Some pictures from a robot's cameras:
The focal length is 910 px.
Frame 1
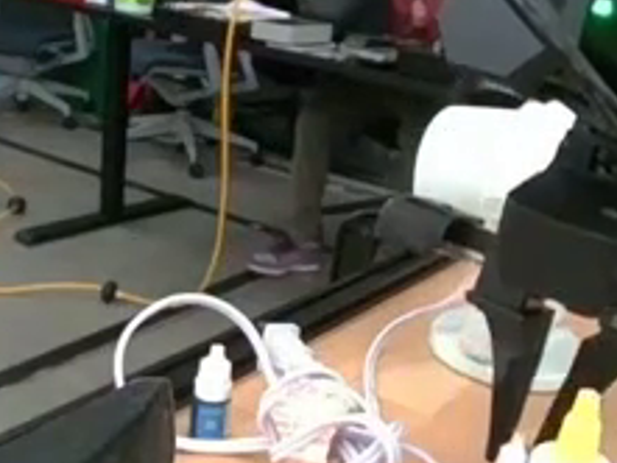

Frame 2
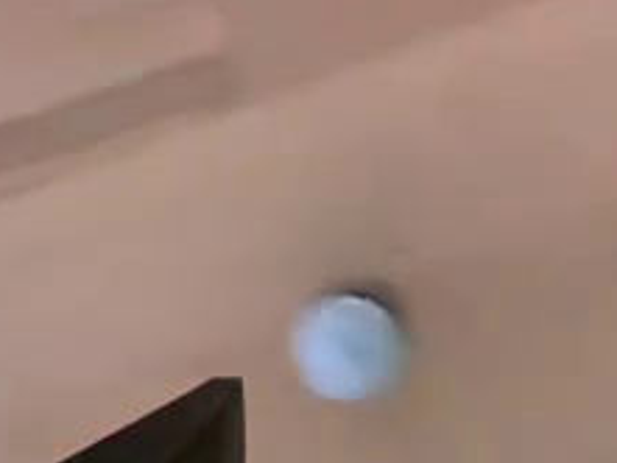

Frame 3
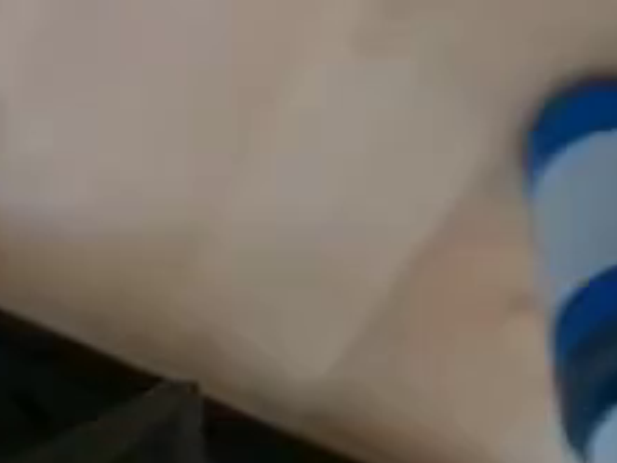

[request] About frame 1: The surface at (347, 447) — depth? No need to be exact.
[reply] Estimated at 38 centimetres.
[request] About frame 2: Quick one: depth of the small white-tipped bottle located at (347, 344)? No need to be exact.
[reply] Estimated at 17 centimetres.
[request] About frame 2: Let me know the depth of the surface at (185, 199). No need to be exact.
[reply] 19 centimetres, roughly.
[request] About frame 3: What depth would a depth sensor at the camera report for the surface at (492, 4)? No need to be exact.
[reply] It's 17 centimetres away.
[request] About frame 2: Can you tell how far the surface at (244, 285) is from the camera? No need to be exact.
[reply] Roughly 19 centimetres.
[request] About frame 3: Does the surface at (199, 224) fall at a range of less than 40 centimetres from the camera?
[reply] yes
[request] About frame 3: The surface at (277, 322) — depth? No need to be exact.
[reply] Roughly 22 centimetres.
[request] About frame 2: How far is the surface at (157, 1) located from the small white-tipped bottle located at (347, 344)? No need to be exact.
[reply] Somewhere around 8 centimetres.
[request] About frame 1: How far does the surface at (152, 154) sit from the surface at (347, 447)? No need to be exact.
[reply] Approximately 350 centimetres.
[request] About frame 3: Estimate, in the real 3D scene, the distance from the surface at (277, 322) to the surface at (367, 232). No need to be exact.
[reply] roughly 4 centimetres
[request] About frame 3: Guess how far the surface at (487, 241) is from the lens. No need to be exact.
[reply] Depth: 20 centimetres.
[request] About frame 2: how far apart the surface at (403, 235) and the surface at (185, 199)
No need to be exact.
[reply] The distance is about 5 centimetres.
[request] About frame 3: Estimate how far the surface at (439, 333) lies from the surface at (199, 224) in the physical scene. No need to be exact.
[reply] 6 centimetres
